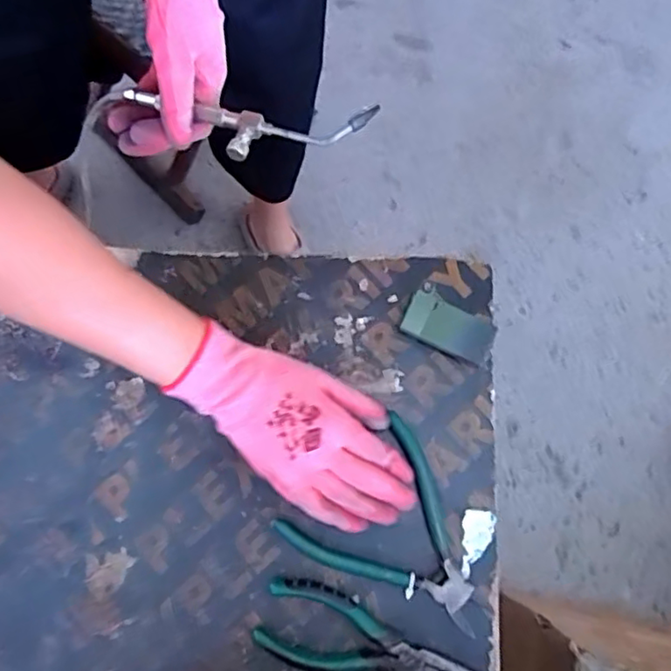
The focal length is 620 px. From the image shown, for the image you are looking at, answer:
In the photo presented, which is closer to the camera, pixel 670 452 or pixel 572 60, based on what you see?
pixel 670 452

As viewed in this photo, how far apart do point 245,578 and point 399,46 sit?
1.07 m

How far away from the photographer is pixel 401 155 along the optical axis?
1.15 m

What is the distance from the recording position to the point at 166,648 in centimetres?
42.2

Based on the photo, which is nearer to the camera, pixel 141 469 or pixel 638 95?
pixel 141 469

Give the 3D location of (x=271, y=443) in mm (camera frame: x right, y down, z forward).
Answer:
(-44, 72, 409)

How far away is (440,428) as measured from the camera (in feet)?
1.52

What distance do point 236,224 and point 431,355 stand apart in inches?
27.37

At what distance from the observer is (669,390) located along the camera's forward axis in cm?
106.8

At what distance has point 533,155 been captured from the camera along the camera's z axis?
1.18 meters

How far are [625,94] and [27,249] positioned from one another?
1.21 m

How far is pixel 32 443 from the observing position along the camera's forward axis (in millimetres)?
447

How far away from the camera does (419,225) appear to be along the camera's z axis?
1.11 metres

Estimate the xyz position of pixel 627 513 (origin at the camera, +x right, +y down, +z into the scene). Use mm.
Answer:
(465, 285, 1015)

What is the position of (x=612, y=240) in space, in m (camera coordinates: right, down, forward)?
(0.496, -0.170, 1.136)

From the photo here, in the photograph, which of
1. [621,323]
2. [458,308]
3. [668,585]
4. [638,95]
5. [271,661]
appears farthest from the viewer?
[638,95]

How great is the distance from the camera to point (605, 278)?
1.11 m

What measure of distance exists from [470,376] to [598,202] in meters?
0.83

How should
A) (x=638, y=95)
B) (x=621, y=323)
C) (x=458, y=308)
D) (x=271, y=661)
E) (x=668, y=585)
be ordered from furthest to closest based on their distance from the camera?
(x=638, y=95) > (x=621, y=323) > (x=668, y=585) > (x=458, y=308) > (x=271, y=661)

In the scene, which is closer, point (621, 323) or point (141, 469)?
point (141, 469)

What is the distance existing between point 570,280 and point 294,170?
54.3cm

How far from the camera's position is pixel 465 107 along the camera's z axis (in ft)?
3.86

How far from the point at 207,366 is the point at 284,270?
0.13m
